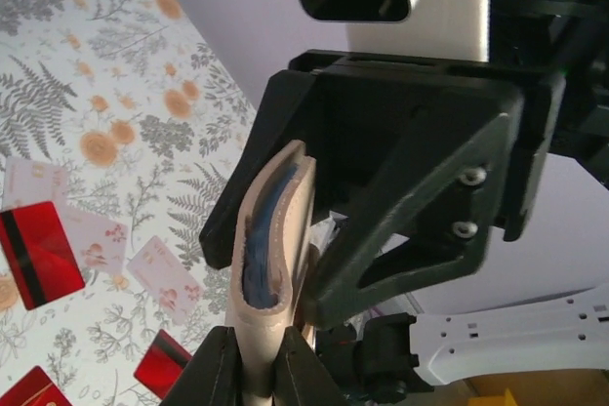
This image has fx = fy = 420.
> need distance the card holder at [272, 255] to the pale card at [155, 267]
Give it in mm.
375 mm
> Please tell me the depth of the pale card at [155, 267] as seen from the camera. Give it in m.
0.442 m
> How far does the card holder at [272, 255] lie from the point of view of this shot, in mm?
87 mm
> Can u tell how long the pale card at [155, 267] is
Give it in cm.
8.6 cm
